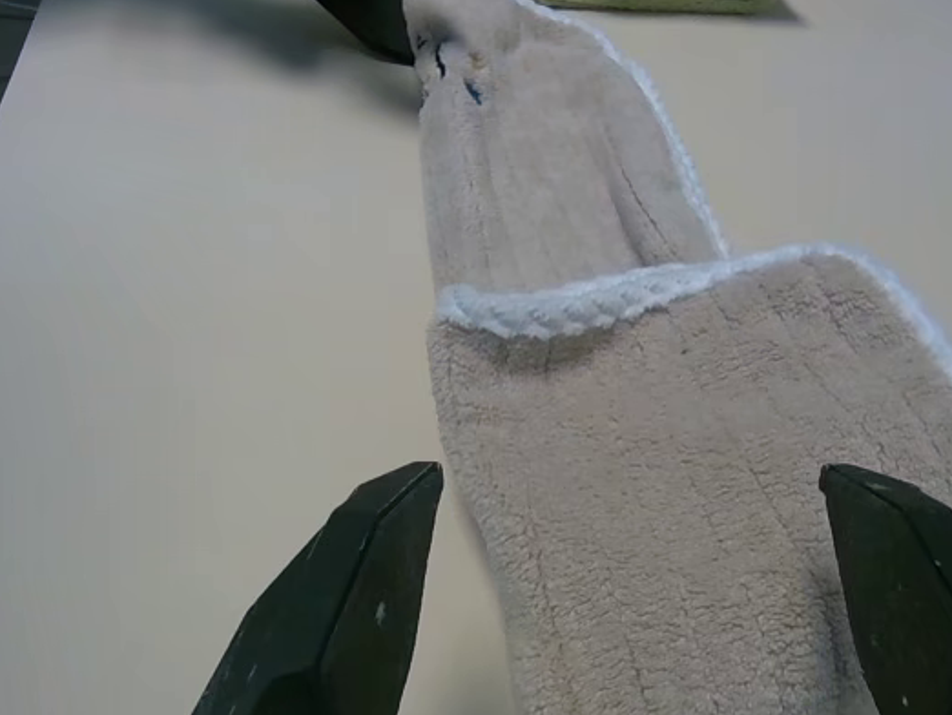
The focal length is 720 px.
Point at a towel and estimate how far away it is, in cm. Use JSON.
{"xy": [646, 387], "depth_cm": 19.7}
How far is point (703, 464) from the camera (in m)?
0.182
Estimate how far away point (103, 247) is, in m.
0.212
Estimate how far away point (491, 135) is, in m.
0.282
